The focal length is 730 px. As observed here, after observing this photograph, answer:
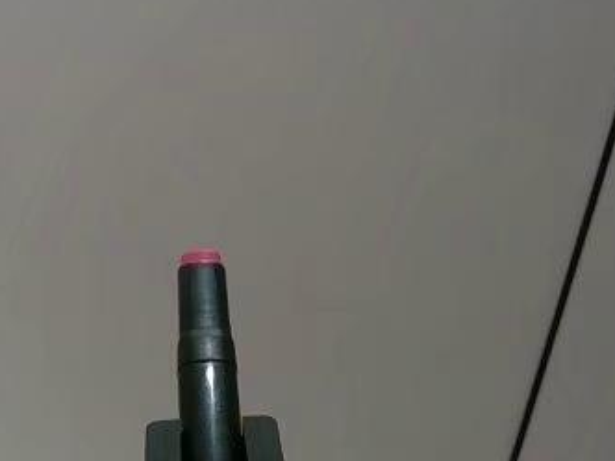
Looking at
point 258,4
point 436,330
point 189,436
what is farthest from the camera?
point 436,330

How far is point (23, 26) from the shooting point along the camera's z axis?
333 mm

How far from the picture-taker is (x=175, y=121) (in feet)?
1.107

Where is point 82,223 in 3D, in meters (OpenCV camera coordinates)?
(-0.111, -0.004, 0.350)

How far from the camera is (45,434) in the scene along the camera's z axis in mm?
375

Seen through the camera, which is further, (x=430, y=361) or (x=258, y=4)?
(x=430, y=361)

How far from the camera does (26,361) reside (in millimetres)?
367

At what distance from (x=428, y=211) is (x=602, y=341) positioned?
0.095 metres

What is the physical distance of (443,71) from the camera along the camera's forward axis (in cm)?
32.6

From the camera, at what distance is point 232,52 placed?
1.081 feet

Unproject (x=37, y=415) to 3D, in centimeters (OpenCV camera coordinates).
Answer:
(-14.3, 9.9, 37.3)

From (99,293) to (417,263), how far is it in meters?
0.155

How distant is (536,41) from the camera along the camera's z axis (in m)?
0.321

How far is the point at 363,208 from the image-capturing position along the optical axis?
0.340 meters

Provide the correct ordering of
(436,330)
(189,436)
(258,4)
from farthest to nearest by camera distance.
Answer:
(436,330) → (258,4) → (189,436)

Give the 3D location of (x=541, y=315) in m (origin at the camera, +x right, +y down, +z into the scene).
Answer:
(0.103, 0.038, 0.345)

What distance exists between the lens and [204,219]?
1.135ft

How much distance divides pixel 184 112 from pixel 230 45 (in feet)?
0.122

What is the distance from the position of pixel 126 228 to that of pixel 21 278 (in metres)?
0.064

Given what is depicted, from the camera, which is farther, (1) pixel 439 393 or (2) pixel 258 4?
(1) pixel 439 393

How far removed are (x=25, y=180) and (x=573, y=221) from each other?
25.5 centimetres

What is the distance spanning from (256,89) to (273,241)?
71mm
